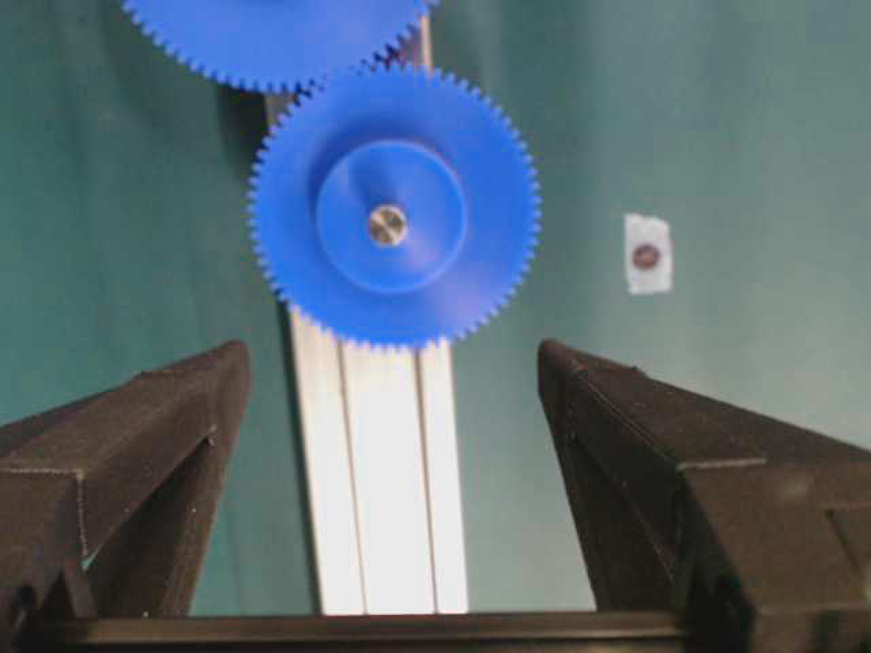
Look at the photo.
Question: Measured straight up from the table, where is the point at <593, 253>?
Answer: It's 0.000 metres up.

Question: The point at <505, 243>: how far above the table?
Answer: It's 0.057 metres up.

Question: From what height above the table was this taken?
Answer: The camera is at 0.355 metres.

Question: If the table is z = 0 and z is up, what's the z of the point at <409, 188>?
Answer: Its height is 0.065 metres.

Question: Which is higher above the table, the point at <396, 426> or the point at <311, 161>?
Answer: It's the point at <311, 161>.

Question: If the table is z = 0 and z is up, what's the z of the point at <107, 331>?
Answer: It's 0.000 metres up.

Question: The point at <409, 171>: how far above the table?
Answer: It's 0.064 metres up.

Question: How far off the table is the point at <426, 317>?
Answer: It's 0.055 metres up.

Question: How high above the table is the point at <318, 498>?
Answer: Its height is 0.017 metres.

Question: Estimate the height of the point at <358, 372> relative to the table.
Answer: Its height is 0.021 metres.

